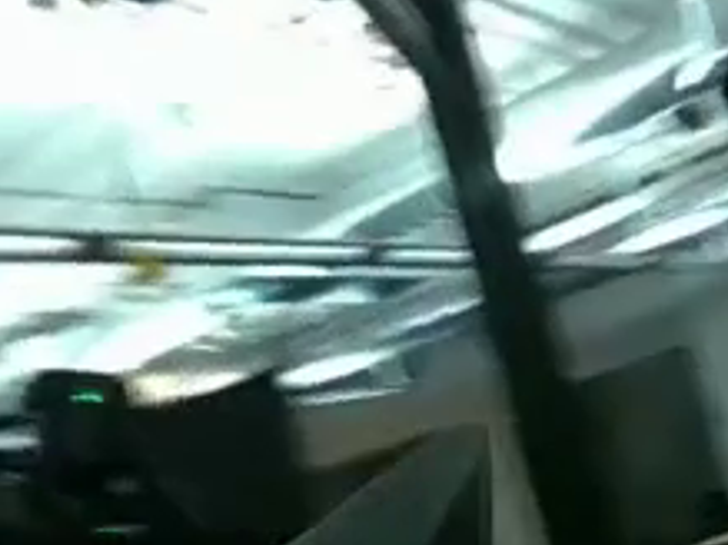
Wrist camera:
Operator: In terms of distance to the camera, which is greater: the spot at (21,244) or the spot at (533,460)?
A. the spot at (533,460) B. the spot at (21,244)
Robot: B
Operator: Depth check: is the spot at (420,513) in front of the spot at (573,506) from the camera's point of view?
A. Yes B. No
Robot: A
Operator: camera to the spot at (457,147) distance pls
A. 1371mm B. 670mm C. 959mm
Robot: B
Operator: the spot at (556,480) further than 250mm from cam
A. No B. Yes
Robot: B
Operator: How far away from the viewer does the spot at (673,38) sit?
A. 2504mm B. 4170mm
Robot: B
